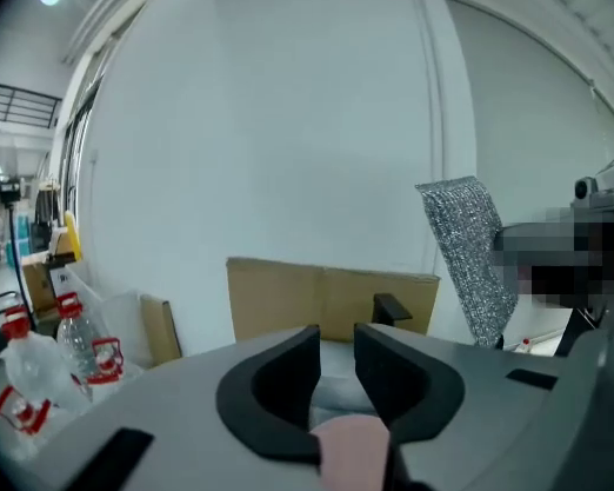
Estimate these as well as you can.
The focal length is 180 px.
How far away does the surface at (266, 148) sit from the point where this was shot, in mm?
453 mm or so.
Now find how far the surface at (339, 113) is from the surface at (426, 312). In mm, please.
Roughly 595 mm in a straight line.
Estimate the distance from the camera to the surface at (227, 105). In mm, please.
Looks like 464 mm.
If you measured straight from the surface at (266, 148) to the surface at (217, 305) with a ruler, what would you get, in mm?
~498 mm
i need the depth for the surface at (339, 113)
In mm, please.
Depth: 400 mm.
